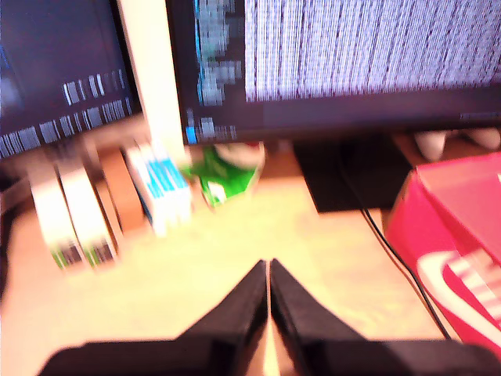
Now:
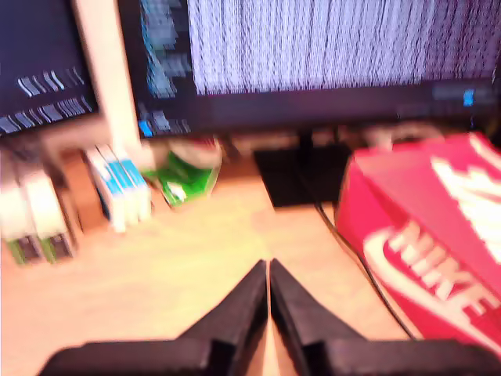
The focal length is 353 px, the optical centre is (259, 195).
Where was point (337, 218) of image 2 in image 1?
[386, 228]
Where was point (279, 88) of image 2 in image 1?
[335, 94]
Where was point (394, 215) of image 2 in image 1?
[461, 240]
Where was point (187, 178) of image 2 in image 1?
[228, 178]
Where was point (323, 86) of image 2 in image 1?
[383, 90]
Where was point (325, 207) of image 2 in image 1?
[372, 214]
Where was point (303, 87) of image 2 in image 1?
[361, 92]
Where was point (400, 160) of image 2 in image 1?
[464, 175]
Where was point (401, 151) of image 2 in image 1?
[465, 164]
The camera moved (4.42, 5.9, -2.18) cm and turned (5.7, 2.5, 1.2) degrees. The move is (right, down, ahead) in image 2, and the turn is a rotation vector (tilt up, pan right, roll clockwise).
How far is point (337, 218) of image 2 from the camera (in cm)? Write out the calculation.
Same point in image 1: (386, 228)
Lens distortion: small
With the camera's turn undone = (386, 228) rotated by (-5.7, -2.5, -1.2) degrees = (372, 261)
Disparity in y = 261 − 218 = 43 px
Pixels from centre = 261 − 195 = 66 px
Depth = (focal length × move down − pixels from centre × move ahead) / disparity = (353 × 5.9 − 66 × (-2.18)) / 43 = (2082.7 − (-143.88)) / 43 = 2226.58 / 43 = 51.8 cm
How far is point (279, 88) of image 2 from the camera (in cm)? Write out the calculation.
Same point in image 1: (335, 94)
Lens distortion: small
With the camera's turn undone = (335, 94) rotated by (-5.7, -2.5, -1.2) degrees = (316, 130)
Disparity in y = 130 − 88 = 42 px
Pixels from centre = 130 − 195 = -65 px
Depth = (focal length × move down − pixels from centre × move ahead) / disparity = (353 × 5.9 − (-65) × (-2.18)) / 42 = (2082.7 − 141.7) / 42 = 1941 / 42 = 46.2 cm
